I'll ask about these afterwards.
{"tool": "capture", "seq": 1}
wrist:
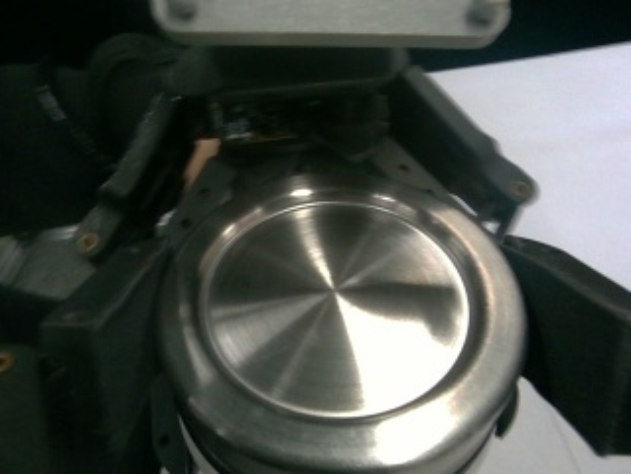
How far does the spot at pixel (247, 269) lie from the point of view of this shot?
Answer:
That's 3.4 inches.
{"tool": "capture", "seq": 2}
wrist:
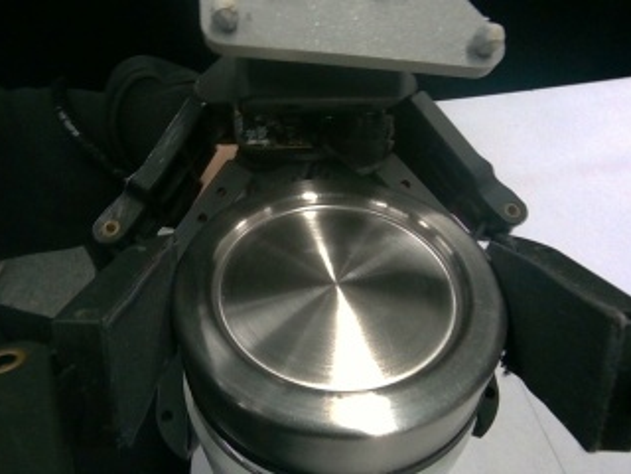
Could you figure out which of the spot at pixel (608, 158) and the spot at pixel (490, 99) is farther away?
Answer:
Farther: the spot at pixel (490, 99)
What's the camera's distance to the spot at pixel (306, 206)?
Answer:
I'd say 3.8 inches.
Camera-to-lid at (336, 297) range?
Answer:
3.3 inches, roughly.
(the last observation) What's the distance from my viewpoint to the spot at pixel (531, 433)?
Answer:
That's 9.7 inches.
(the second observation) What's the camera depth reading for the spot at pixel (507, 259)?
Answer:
Somewhere near 3.7 inches.
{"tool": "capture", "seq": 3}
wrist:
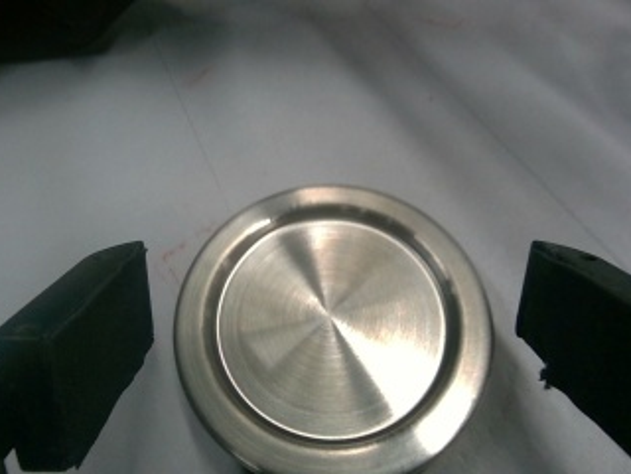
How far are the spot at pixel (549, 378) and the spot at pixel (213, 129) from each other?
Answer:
approx 5.0 inches
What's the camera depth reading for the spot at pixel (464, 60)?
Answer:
Close to 6.7 inches.
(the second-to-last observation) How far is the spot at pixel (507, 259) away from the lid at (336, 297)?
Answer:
They're about 1.5 inches apart.
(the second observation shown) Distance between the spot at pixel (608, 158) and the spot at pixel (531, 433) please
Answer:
roughly 11.8 inches
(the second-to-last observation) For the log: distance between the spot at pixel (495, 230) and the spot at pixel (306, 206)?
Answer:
I get 3.0 inches.
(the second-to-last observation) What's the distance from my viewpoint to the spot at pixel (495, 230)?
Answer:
Estimated at 5.6 inches.
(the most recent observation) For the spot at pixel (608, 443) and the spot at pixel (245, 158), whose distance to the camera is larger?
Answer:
the spot at pixel (245, 158)
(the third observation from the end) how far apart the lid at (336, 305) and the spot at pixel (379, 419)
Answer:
About 0.9 inches, straight-line.
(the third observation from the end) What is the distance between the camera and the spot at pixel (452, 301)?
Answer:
The camera is 3.3 inches from the spot at pixel (452, 301).
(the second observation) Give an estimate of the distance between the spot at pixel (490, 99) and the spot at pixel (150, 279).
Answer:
Around 20.4 inches, point to point.
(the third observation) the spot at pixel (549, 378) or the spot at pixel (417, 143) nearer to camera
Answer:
the spot at pixel (549, 378)
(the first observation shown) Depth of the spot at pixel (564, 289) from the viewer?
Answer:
It's 3.2 inches away.
